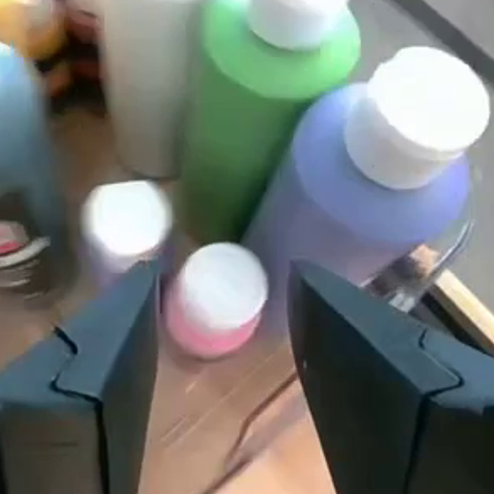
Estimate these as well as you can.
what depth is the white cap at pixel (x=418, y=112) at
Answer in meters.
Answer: around 0.122 meters
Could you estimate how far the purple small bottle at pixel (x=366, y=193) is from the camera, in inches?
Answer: around 5.5 inches
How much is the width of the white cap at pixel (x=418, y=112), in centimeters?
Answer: around 3.3 centimeters
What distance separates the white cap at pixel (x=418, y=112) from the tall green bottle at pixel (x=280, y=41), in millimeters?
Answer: around 50 millimeters
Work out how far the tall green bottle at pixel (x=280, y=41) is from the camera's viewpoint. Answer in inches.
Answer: around 6.2 inches
